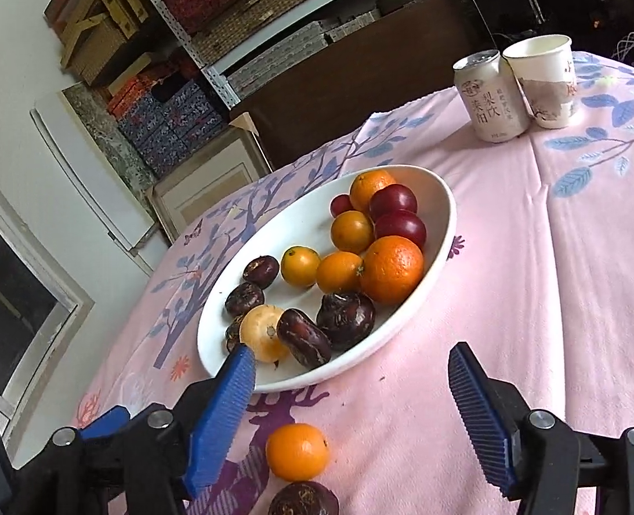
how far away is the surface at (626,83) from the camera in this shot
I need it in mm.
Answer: 238
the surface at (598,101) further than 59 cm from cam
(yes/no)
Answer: No.
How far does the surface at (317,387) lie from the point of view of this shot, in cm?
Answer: 24
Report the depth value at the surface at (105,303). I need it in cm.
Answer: 128
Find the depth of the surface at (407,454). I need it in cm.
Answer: 16
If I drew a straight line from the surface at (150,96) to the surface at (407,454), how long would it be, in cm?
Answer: 163
